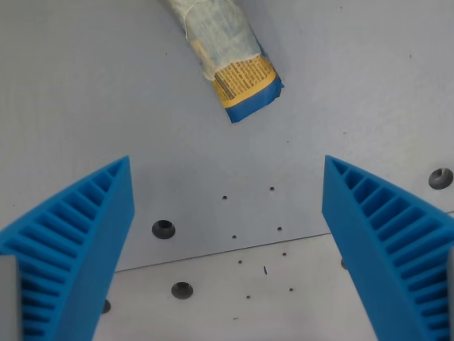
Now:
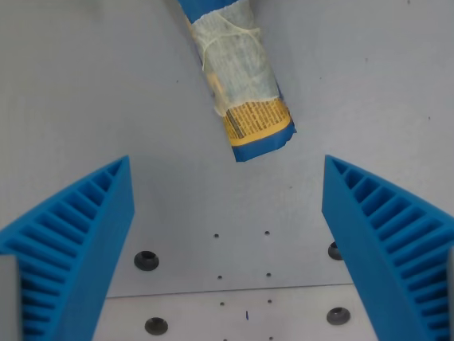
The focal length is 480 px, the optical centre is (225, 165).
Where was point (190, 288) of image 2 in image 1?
[208, 250]
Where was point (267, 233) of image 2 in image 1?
[272, 189]
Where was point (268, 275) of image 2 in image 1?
[279, 229]
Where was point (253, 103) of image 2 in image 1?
[238, 63]
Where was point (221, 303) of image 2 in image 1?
[239, 262]
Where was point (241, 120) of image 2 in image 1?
[229, 81]
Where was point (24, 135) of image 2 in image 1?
[33, 124]
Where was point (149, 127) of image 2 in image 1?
[146, 102]
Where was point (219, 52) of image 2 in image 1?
[198, 19]
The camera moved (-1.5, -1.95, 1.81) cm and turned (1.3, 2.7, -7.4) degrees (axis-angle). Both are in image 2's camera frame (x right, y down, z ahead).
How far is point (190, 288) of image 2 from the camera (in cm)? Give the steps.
Match in image 1: (208, 250)
Lens distortion: small
With the camera's turn undone = (208, 250) rotated by (-1.3, -2.7, 7.4) degrees = (174, 257)
Shift in y = 257 - 288 = -31 px
Pixels from centre = 257 - 165 = 92 px
Depth = (focal length × move down - pixels from centre × move ahead) / shift = (480 × (-1.95) - 92 × 1.81) / (-31) = (-936 - 166.52) / (-31) = -1102.52 / (-31) = 35.6 cm
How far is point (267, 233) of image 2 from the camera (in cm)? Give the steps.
Match in image 1: (272, 189)
Lens distortion: small
With the camera's turn undone = (272, 189) rotated by (-1.3, -2.7, 7.4) degrees = (245, 204)
Shift in y = 204 - 233 = -29 px
Pixels from centre = 204 - 165 = 39 px
Depth = (focal length × move down - pixels from centre × move ahead) / shift = (480 × (-1.95) - 39 × 1.81) / (-29) = (-936 - 70.59) / (-29) = -1006.59 / (-29) = 34.7 cm
